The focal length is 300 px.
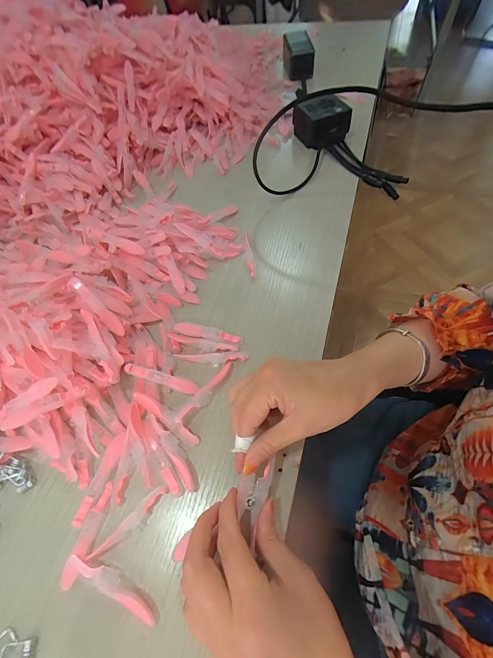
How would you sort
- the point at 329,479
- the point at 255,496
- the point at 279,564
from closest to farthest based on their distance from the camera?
the point at 279,564, the point at 255,496, the point at 329,479

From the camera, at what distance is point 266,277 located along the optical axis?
0.379 m

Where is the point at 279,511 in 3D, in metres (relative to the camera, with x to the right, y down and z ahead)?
(0.028, 0.153, 0.251)

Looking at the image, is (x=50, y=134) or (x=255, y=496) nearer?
(x=255, y=496)

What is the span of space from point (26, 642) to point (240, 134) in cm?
70.9

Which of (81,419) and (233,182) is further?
(233,182)

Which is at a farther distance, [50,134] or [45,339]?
[50,134]

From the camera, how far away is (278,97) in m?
0.602

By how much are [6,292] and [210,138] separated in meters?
0.443

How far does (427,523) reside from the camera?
24.8cm

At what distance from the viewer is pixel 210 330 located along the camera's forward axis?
1.105ft

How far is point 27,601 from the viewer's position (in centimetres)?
23.5

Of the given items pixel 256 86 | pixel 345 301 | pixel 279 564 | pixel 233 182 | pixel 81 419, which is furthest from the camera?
pixel 345 301

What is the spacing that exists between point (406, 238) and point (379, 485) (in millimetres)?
1306

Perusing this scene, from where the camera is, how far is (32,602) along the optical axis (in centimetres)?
23.5

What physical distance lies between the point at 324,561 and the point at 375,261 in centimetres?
117.2

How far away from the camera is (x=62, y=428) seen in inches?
11.37

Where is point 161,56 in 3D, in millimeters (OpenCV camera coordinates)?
(-157, -502, 547)

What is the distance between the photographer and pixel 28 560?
0.818 ft

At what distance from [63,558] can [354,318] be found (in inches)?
44.74

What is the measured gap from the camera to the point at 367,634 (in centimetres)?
35.5

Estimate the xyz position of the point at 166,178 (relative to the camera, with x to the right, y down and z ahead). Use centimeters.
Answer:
(-13.8, -25.9, 51.4)

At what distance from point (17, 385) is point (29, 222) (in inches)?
11.43
